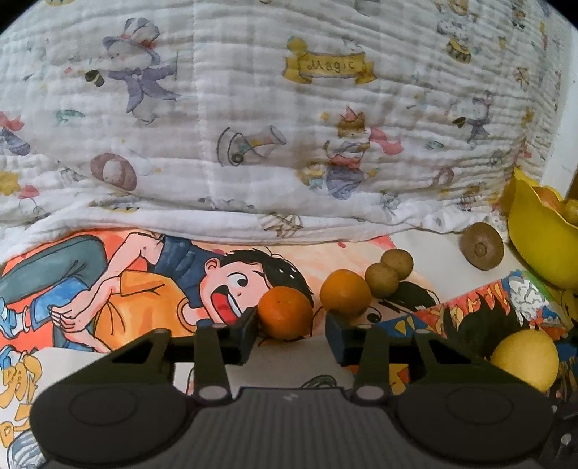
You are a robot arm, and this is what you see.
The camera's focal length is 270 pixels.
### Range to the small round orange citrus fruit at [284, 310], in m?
0.153 meters

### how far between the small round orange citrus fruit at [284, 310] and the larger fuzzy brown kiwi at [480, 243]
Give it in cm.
23.0 centimeters

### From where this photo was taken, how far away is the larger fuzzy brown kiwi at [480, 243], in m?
0.238 meters

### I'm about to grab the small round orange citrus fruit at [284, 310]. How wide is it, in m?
0.034 meters

